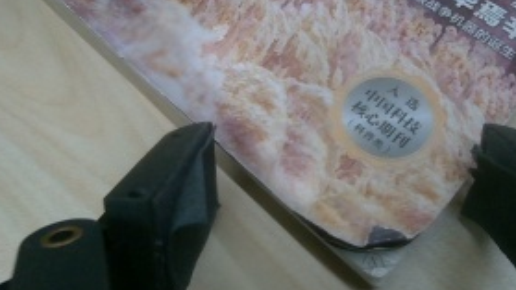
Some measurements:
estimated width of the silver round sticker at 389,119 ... 2.7 centimetres
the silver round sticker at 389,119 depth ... 11.6 centimetres
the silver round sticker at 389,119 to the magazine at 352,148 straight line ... 1.4 centimetres
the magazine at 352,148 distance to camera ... 11.6 centimetres
